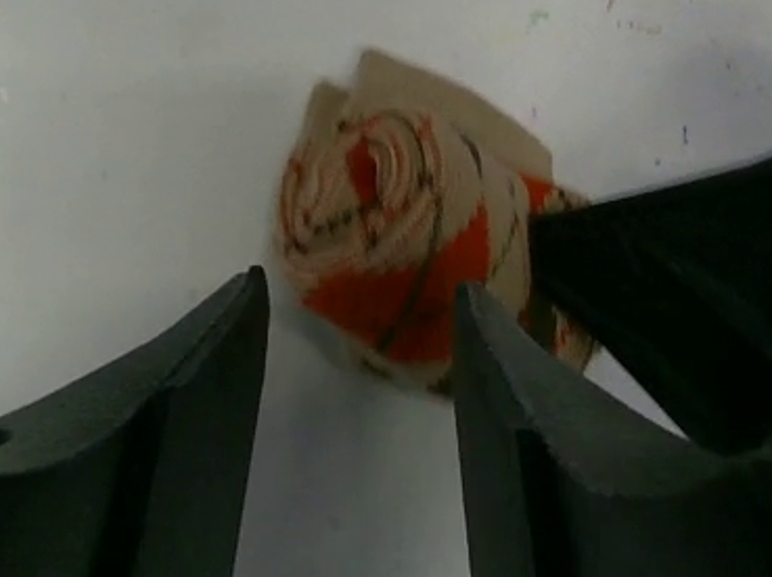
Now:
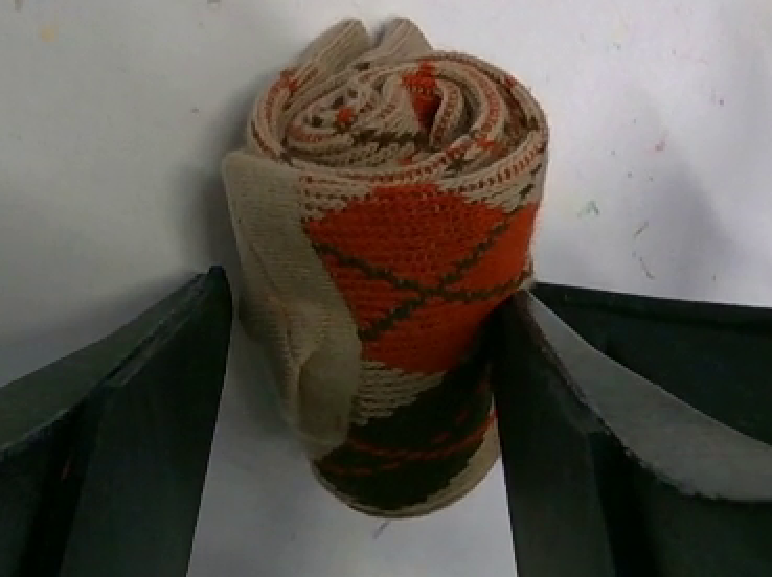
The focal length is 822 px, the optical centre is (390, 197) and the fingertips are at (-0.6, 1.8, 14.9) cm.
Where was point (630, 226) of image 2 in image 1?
[597, 2]
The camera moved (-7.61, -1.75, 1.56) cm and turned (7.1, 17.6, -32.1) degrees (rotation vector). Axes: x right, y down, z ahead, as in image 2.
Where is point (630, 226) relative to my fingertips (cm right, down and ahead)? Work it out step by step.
In image 1: (597, 2)
Lens distortion: small
With the camera's turn undone = (597, 2) rotated by (-7.1, -17.6, 32.1) degrees = (392, 173)
Shift in x = 392 - 630 = -238 px
Pixels from centre = 392 - 390 = 2 px
Depth = (focal length * move right - pixels from centre * move ahead) / shift = (822 * (-7.61) - 2 * 1.56) / (-238) = (-6255.42 - 3.12) / (-238) = -6258.54 / (-238) = 26.3 cm
Right of the camera = (x - centre x) * depth / focal length = (630 - 390) * 26.3 / 822 = 7.7 cm
Down from the camera = (y - centre y) * depth / focal length = (226 - 197) * 26.3 / 822 = 0.9 cm
From the fingertips = (right, down, depth) - fingertips = (7.7, 0.9, 26.3) - (-0.6, 1.8, 14.9) = (8.3, -0.9, 11.4) cm
Between the fingers? no
